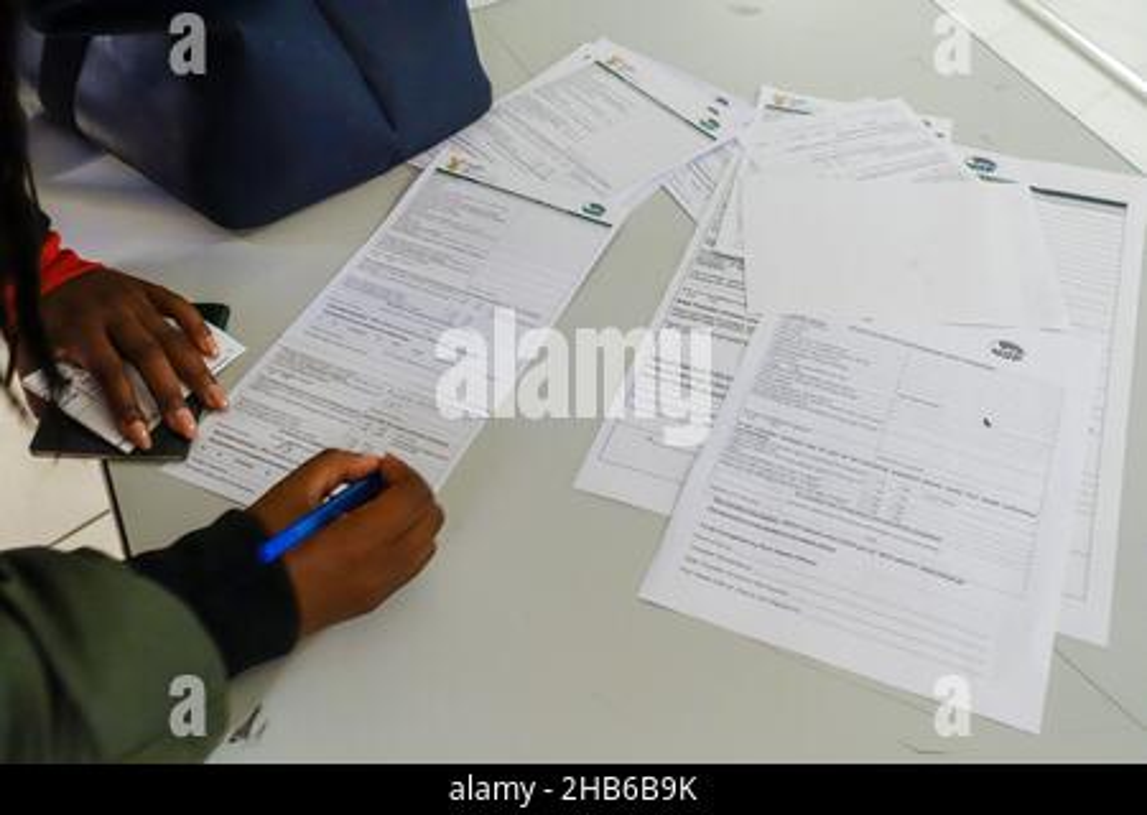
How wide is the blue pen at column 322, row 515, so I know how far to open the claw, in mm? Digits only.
9
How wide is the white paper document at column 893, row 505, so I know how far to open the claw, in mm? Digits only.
210
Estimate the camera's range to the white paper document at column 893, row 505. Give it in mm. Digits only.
778
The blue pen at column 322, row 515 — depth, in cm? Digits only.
75.1
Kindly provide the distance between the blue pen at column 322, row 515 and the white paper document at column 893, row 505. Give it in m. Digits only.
0.289
